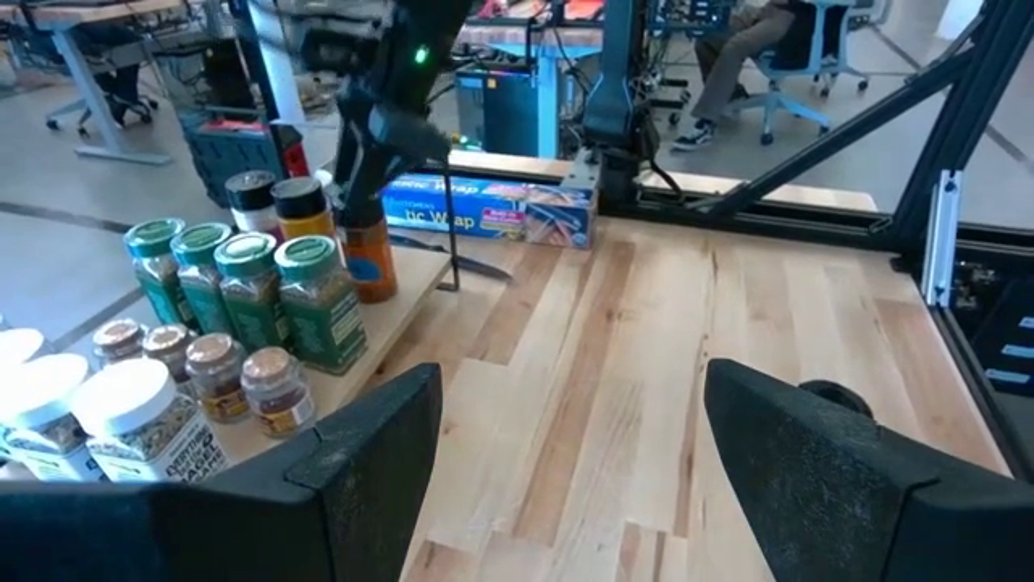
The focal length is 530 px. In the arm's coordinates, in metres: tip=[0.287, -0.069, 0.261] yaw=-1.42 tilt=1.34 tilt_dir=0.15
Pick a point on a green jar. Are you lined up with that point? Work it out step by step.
Green jar: at (196, 243)
Spot straight below the gripper: below the image
Error right in the image ≈ -0.261 m
Error up in the image ≈ 0.273 m
Image right, in the arm's axes = (cos(yaw), sin(yaw)) = (cos(-1.42), sin(-1.42)) = (0.150, -0.989)
Image up, in the arm's axes = (-sin(yaw), cos(yaw)) = (0.989, 0.150)
Move = error right × image right + error up × image up = -0.261 × (0.150, -0.989) + 0.273 × (0.989, 0.150) = (0.231, 0.299) m
Target = tip + move = (0.287, -0.069) + (0.231, 0.299) = (0.518, 0.230) m
Distance to move = √(0.231² + 0.299²) = 0.378 m
Lined up (within 0.02 m)? 0.378 ≥ 0.02, so no
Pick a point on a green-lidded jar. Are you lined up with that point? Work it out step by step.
Green-lidded jar: at (317, 291)
Spot straight below the gripper: below the image
Error right in the image ≈ -0.161 m
Error up in the image ≈ 0.241 m
Image right, in the arm's axes = (cos(yaw), sin(yaw)) = (cos(-1.42), sin(-1.42)) = (0.150, -0.989)
Image up, in the arm's axes = (-sin(yaw), cos(yaw)) = (0.989, 0.150)
Move = error right × image right + error up × image up = -0.161 × (0.150, -0.989) + 0.241 × (0.989, 0.150) = (0.214, 0.195) m
Target = tip + move = (0.287, -0.069) + (0.214, 0.195) = (0.501, 0.126) m
Distance to move = √(0.214² + 0.195²) = 0.290 m
Lined up (within 0.02 m)? 0.290 ≥ 0.02, so no
